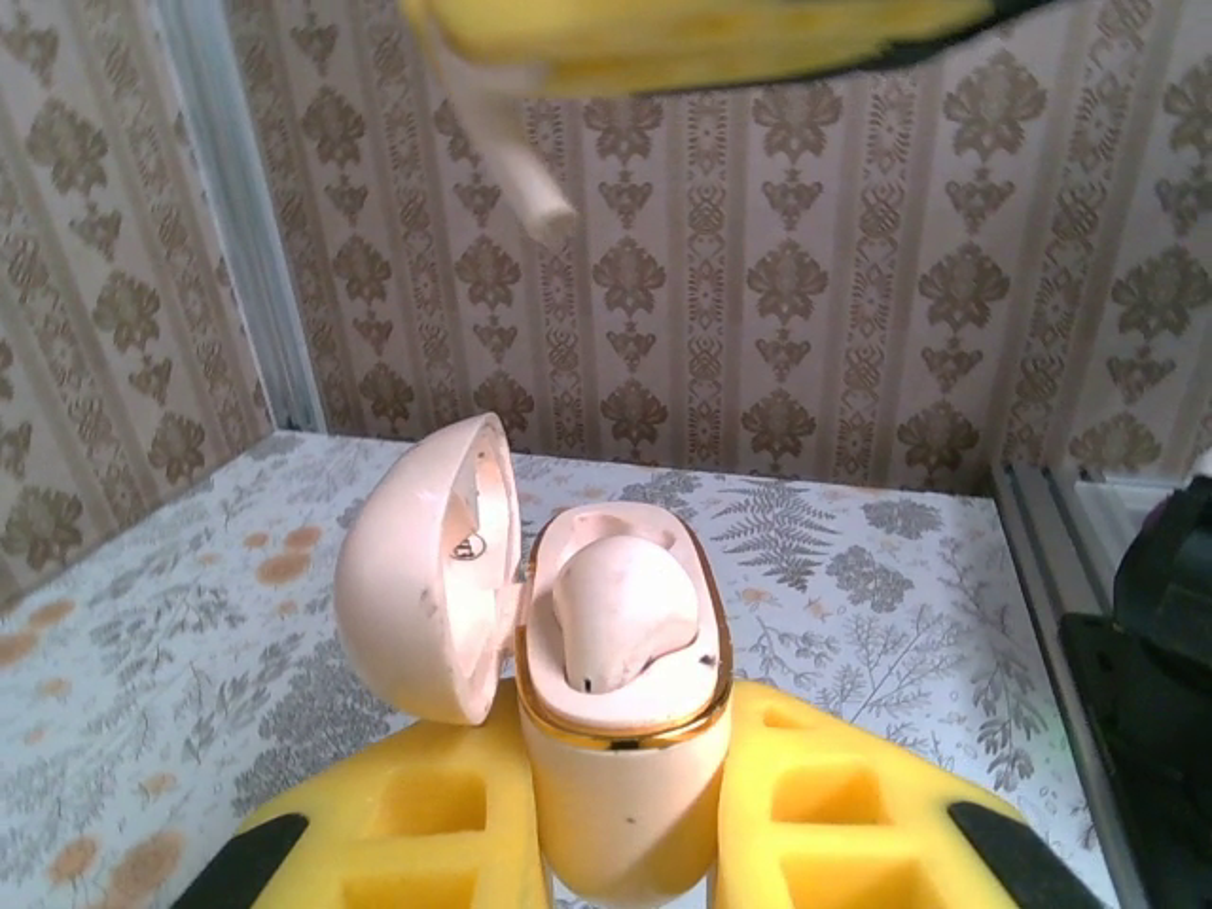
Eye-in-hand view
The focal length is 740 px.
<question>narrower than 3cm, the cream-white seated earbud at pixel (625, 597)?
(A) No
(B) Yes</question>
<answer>(B) Yes</answer>
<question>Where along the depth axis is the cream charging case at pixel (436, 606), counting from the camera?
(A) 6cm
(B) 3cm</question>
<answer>(A) 6cm</answer>
